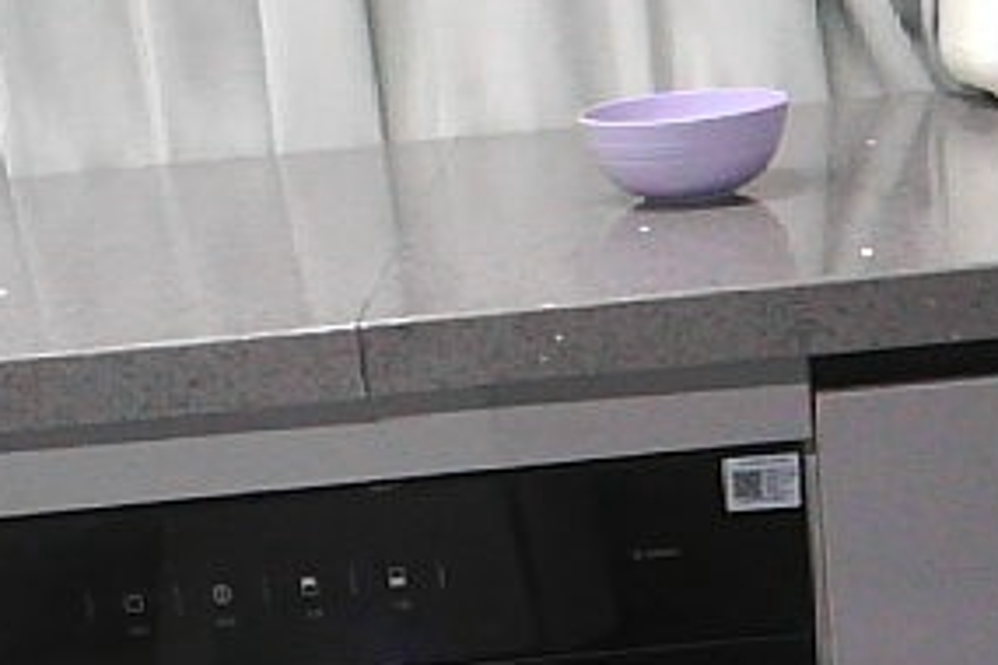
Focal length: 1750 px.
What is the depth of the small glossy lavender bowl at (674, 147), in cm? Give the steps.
Actual size ≈ 11.4 cm
Edges: (593, 154), (778, 139)
Apparent size = √((778 - 593)² + (154 - 139)²) = 186 px
Depth = focal length × actual size / apparent size = 1750 × 11.4 / 186 = 107.3 cm
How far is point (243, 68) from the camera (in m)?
1.501
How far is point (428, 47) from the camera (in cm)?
149.8
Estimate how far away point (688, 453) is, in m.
0.925
